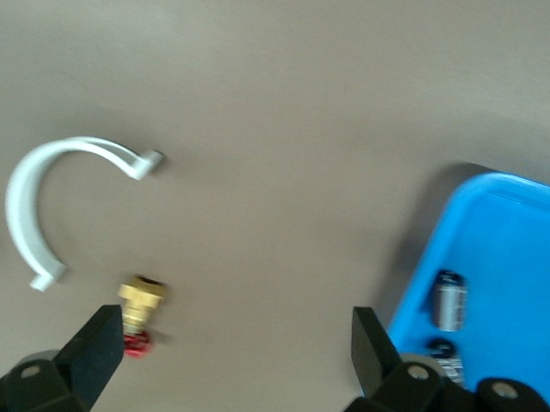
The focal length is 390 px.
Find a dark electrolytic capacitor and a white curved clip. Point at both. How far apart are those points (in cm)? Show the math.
Dark electrolytic capacitor: at (449, 290), depth ≈ 33.5 cm
White curved clip: at (24, 181), depth ≈ 38.2 cm
Difference across the image ≈ 40.8 cm
Depth difference = 38.2 − 33.5 = 4.7 cm
Total distance = √(difference across the image² + depth difference²) = √(40.8² + 4.7²) = 41.1 cm
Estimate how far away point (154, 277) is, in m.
0.409
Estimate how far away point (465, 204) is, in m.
0.319
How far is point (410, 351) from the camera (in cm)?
38.9
